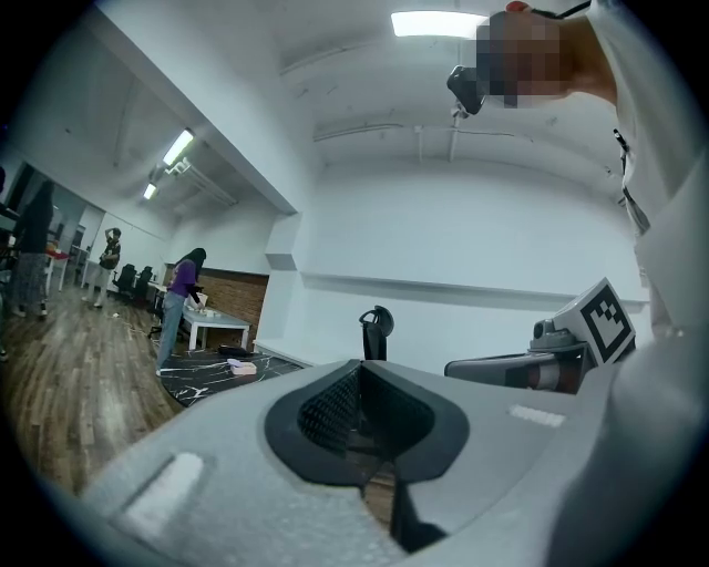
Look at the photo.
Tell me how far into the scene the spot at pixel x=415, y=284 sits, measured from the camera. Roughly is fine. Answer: 147 centimetres.
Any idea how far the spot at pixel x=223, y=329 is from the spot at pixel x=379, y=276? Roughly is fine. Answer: 248 centimetres.
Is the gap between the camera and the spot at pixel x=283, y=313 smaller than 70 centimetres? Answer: Nope.
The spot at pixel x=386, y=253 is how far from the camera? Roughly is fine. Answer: 154 centimetres.
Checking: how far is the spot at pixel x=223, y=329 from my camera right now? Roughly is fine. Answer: 212 centimetres.
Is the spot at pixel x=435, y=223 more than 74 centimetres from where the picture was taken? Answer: Yep.
